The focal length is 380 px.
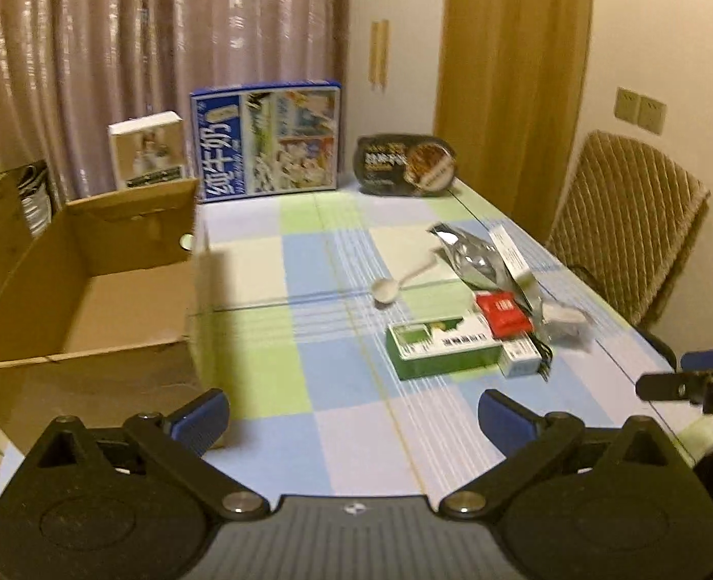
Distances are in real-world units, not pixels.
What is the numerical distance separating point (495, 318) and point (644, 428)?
333 millimetres

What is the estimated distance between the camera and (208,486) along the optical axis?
0.206ft

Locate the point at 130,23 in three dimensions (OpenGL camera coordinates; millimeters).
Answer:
(-891, 1062, -1032)

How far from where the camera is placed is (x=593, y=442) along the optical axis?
75 mm

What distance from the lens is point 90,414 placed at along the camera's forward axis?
22.7 centimetres

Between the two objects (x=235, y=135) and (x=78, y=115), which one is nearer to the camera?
(x=235, y=135)

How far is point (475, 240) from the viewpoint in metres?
0.504

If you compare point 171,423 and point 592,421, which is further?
point 592,421

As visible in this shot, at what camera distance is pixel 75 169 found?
4.165 feet

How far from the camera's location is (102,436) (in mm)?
77

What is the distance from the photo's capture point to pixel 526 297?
462 mm

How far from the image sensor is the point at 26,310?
291 mm

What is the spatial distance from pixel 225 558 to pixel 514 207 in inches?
47.14

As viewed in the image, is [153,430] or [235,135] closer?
[153,430]

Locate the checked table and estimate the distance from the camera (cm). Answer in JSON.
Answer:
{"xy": [342, 425], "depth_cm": 32.7}

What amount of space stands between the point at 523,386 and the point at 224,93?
2.145ft

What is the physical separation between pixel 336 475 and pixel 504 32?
1.000 m

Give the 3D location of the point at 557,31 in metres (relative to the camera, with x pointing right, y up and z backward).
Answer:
(0.559, 0.722, -0.774)
